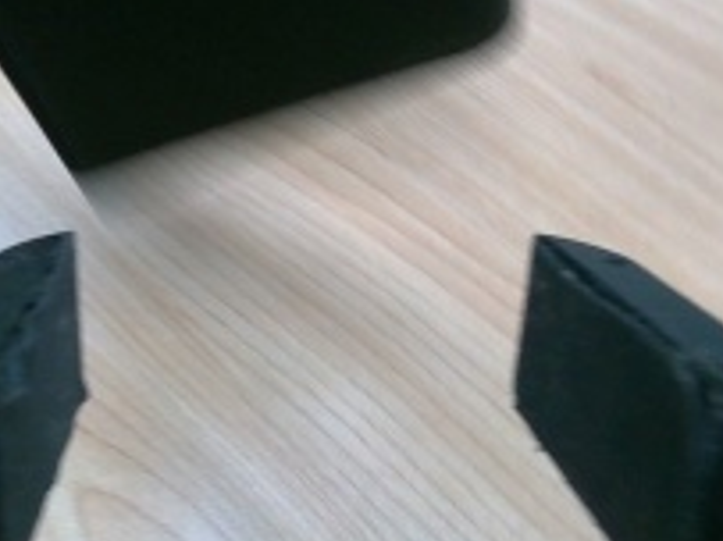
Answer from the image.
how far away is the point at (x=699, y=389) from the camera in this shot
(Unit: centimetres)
about 7.5 cm
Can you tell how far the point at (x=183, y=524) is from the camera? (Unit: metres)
about 0.163 m
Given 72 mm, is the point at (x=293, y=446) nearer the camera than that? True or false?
false
